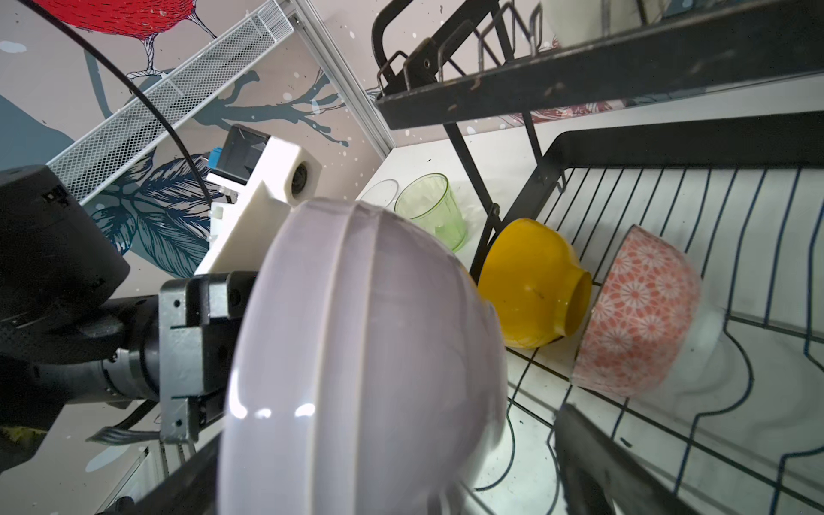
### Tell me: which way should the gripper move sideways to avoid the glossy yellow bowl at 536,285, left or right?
Left

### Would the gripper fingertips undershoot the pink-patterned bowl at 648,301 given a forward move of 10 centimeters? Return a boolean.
False

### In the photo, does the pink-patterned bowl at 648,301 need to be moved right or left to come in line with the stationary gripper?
Left

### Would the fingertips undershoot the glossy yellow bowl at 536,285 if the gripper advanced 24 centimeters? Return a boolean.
False

